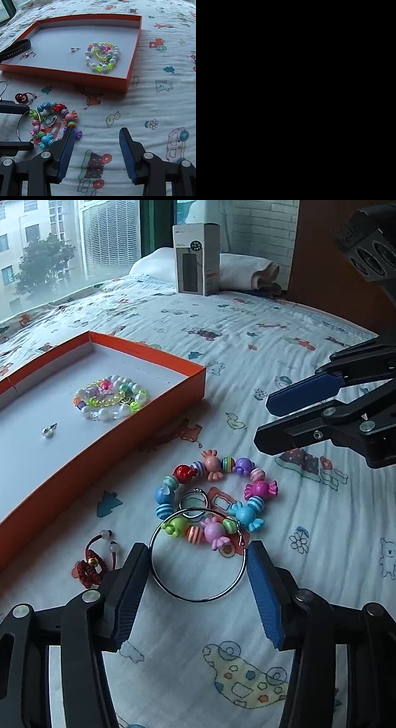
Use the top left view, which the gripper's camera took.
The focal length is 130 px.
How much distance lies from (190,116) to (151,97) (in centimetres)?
6.0

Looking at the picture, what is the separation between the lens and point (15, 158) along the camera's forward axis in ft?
0.46

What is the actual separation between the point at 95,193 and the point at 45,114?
12.1 centimetres

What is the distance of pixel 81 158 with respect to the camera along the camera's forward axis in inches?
5.29

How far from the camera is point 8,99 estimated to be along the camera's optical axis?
0.20 m

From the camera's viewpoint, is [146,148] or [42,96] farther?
[42,96]

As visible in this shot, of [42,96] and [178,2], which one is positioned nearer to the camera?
[42,96]

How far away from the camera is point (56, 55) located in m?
0.24

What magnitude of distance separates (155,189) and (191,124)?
0.12 meters

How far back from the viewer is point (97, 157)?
0.437 ft

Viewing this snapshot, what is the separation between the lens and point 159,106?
0.15 metres

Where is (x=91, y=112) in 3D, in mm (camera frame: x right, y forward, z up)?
(-9, 165, -18)

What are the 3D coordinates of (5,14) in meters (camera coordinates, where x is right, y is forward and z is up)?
(-0.637, 0.586, 0.572)

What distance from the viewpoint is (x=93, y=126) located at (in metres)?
0.15

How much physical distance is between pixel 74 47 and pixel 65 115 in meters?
0.15

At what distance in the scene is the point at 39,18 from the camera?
396mm

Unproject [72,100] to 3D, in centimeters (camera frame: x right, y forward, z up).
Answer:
(-3.6, 18.0, -0.3)

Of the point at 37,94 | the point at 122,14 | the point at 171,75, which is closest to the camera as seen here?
the point at 171,75

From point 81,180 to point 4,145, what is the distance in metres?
0.10

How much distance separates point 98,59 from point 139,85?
0.08 m

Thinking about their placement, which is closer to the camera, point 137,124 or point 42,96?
point 137,124

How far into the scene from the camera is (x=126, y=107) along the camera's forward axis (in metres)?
0.16

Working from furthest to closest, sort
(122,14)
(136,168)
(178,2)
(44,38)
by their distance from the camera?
(178,2) > (44,38) > (122,14) > (136,168)
